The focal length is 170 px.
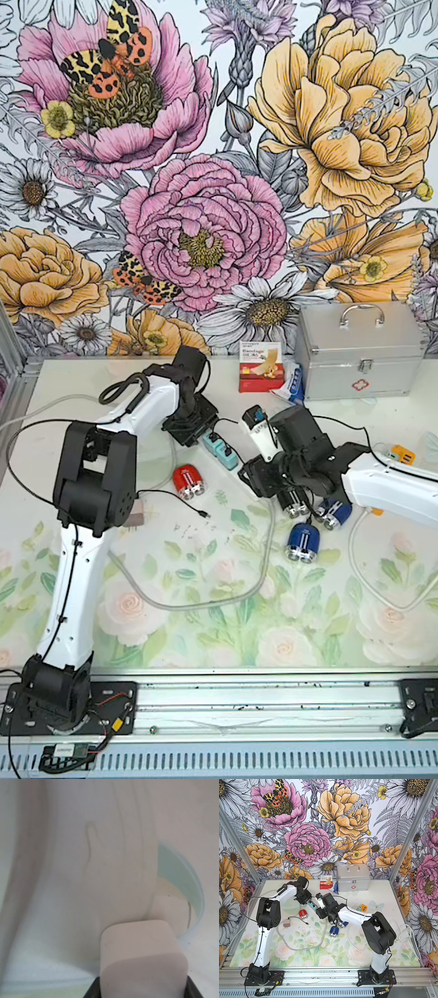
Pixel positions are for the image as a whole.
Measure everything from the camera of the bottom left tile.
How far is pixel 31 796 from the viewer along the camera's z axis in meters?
0.069

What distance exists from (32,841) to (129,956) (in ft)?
0.188

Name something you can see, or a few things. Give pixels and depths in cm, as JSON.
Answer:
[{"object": "white power strip", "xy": [143, 949], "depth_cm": 7.1}]

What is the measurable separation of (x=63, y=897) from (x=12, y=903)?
0.065 ft

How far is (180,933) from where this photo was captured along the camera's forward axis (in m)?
0.102

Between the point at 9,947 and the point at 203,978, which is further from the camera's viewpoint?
the point at 203,978

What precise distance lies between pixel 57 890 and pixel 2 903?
21 millimetres

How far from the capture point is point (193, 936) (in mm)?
105

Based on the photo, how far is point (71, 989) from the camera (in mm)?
102

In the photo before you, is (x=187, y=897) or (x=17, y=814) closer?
(x=17, y=814)

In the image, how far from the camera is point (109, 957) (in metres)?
0.072

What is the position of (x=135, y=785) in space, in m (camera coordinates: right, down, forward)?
(0.012, -0.041, 0.071)

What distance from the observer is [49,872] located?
7.8 cm

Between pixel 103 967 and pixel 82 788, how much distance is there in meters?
0.068

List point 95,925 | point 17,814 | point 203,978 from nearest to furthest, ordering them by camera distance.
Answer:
point 17,814, point 95,925, point 203,978

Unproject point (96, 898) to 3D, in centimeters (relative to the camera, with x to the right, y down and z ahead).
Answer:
(-0.5, 0.4, 8.5)

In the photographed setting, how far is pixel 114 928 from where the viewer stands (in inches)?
3.50

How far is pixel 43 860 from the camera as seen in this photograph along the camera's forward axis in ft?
0.251
